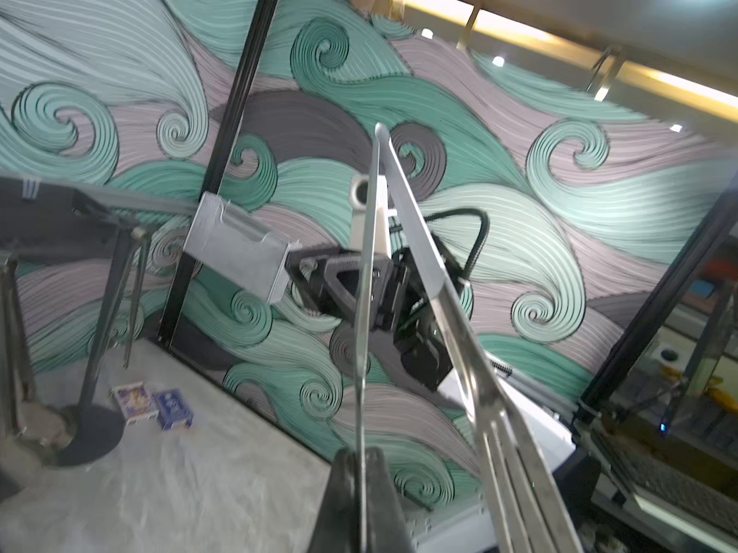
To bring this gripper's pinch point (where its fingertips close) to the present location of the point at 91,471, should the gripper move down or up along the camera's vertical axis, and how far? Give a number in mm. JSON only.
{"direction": "down", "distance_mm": 265}

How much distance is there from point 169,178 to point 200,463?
0.59 m

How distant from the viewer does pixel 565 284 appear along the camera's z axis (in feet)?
2.17

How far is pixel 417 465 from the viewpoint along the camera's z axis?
2.613ft

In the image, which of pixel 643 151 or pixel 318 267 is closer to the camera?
pixel 318 267

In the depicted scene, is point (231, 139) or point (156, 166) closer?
point (156, 166)

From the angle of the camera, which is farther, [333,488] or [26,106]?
[26,106]

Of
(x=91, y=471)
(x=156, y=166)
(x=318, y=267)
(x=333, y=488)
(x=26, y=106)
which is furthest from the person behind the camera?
(x=156, y=166)

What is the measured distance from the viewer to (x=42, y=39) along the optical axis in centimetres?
42.8

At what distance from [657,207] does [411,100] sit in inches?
20.38

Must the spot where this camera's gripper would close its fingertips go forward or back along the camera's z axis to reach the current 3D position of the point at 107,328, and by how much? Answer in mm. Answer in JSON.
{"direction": "forward", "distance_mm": 403}

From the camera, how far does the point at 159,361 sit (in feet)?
2.62

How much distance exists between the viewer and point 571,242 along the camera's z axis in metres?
0.65

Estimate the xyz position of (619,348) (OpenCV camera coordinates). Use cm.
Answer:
(49.4, 13.3, 63.6)

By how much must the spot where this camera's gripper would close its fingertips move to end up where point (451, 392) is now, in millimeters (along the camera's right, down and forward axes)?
(105, 82, 292)

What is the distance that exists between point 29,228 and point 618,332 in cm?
99.8

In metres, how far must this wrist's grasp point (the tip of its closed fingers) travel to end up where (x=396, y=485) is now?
0.85

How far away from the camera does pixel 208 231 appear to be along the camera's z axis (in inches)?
30.02

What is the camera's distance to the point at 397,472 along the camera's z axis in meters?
0.81

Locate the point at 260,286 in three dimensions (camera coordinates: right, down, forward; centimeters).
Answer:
(-26.4, 2.4, 74.0)

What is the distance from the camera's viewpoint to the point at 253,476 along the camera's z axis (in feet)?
2.11

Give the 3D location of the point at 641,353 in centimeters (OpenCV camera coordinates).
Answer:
(52.4, 14.0, 61.9)

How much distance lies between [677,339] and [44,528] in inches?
42.68

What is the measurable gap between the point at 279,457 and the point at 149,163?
2.228ft

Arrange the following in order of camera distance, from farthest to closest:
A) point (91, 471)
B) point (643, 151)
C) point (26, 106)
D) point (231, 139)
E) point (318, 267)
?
1. point (231, 139)
2. point (643, 151)
3. point (91, 471)
4. point (26, 106)
5. point (318, 267)

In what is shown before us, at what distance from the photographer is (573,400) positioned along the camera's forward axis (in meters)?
0.68

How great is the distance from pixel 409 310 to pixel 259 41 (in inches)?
29.91
